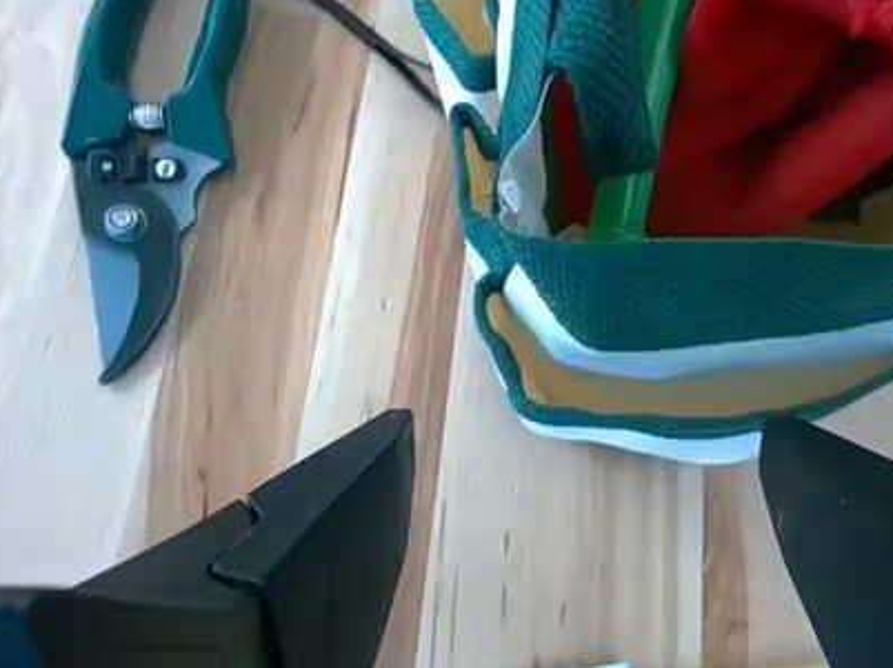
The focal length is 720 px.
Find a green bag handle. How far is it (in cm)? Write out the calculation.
Location: (594, 23)
Edge pixels: (546, 58), (636, 44)
Apparent span = sqrt((636 - 546)^2 + (58 - 44)^2) = 91 px
Physical span: about 1.5 cm
Depth = focal length * physical span / apparent span = 720 * 1.5 / 91 = 11.9 cm
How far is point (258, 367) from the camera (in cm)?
22.9
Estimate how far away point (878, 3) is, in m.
0.122
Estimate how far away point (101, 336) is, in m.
0.220
